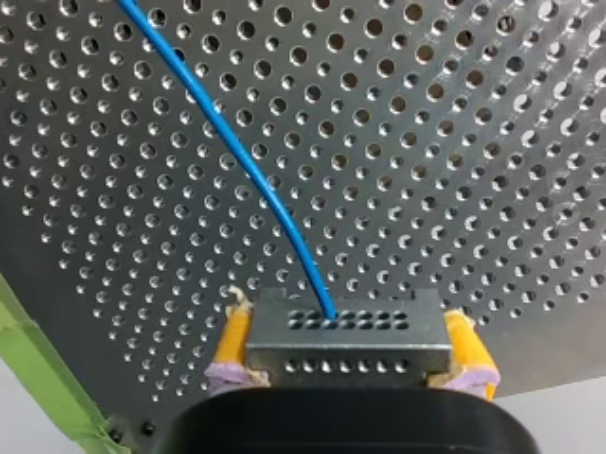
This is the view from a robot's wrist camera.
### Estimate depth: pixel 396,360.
11.2 centimeters.

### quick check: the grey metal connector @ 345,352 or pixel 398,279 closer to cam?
The grey metal connector @ 345,352.

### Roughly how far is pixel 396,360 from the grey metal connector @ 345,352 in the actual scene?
1.1 centimeters.

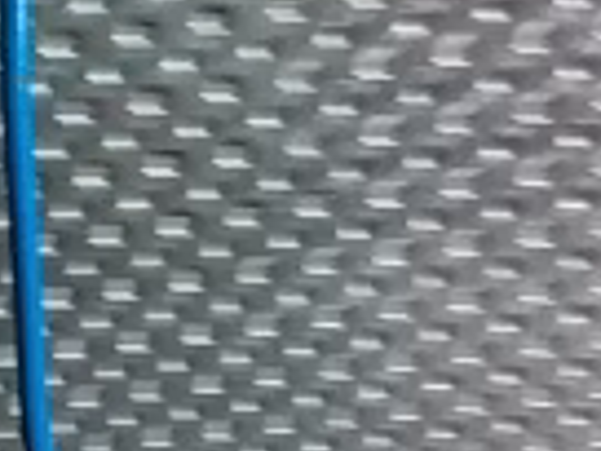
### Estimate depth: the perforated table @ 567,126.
38.0 centimeters.

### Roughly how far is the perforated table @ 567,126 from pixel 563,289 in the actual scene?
5.4 centimeters.

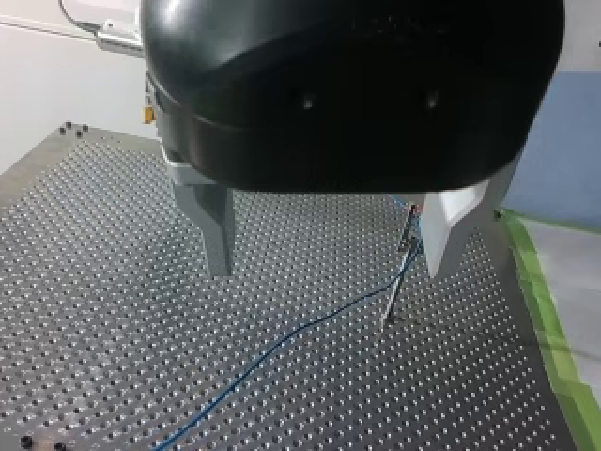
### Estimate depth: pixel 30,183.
85.9 centimeters.

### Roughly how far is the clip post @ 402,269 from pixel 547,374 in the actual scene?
21.5 centimeters.

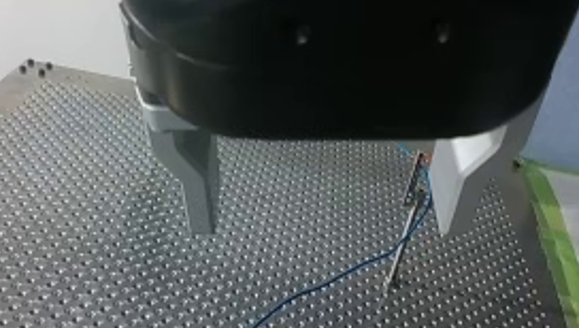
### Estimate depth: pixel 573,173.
106.9 centimeters.

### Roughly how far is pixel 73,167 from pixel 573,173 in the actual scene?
78.0 centimeters.

